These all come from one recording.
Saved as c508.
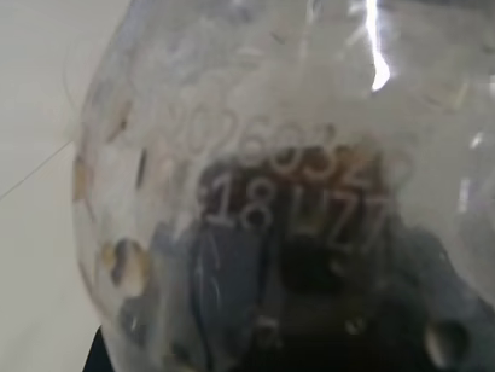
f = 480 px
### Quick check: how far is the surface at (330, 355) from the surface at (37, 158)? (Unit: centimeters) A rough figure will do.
23 centimetres

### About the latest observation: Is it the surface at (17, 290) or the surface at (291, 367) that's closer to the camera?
the surface at (291, 367)

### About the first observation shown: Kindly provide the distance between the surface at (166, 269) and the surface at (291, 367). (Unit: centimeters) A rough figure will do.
6 centimetres

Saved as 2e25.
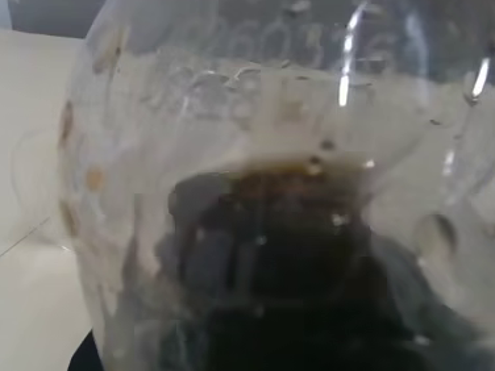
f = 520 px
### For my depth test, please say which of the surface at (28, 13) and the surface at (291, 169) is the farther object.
the surface at (28, 13)

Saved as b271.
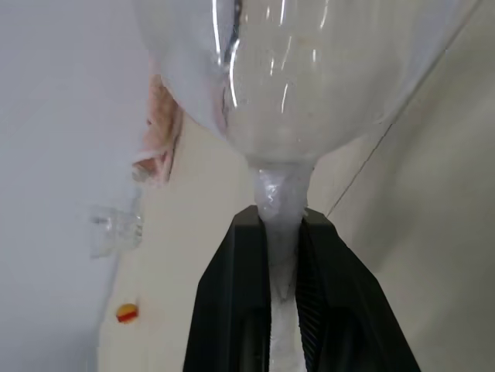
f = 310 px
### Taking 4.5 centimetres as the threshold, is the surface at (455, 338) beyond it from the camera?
yes

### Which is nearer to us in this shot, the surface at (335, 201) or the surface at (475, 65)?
the surface at (475, 65)

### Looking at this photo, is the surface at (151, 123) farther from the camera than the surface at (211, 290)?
yes

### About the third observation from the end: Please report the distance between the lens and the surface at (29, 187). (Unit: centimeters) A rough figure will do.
24 centimetres

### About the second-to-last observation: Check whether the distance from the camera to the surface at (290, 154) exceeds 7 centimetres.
yes

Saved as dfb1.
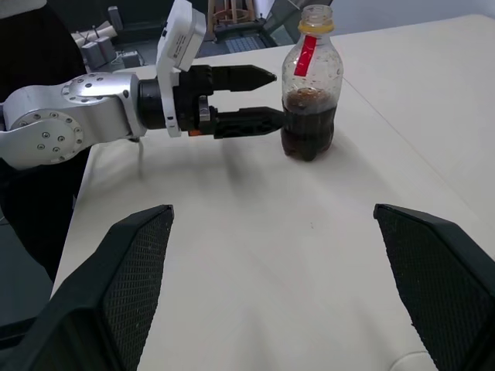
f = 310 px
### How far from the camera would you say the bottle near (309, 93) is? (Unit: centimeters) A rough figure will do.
30 centimetres

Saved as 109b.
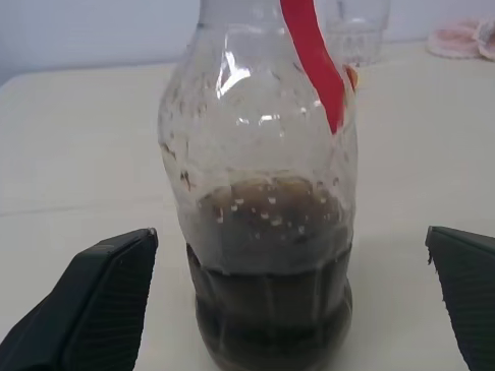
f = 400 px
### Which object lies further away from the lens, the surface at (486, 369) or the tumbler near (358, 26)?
the tumbler near (358, 26)

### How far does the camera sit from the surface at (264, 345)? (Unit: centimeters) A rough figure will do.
14 centimetres

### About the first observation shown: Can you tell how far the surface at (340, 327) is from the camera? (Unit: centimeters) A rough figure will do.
8 centimetres

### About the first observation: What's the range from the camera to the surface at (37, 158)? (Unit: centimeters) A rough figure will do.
26 centimetres

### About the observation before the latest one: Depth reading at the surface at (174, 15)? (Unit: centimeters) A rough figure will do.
24 centimetres

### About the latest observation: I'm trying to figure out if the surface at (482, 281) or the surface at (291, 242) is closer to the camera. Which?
the surface at (482, 281)

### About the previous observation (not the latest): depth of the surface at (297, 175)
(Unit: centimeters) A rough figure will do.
34 centimetres

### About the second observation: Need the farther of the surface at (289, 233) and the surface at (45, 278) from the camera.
the surface at (45, 278)

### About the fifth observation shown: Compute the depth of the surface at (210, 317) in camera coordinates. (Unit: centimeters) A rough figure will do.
14 centimetres

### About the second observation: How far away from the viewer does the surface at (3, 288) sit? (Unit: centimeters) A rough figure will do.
23 centimetres

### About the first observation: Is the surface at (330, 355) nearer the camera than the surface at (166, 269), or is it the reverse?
the surface at (330, 355)

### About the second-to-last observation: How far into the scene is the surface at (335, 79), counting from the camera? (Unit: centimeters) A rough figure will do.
30 centimetres

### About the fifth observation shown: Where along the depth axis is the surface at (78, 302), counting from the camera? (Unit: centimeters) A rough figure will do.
6 centimetres

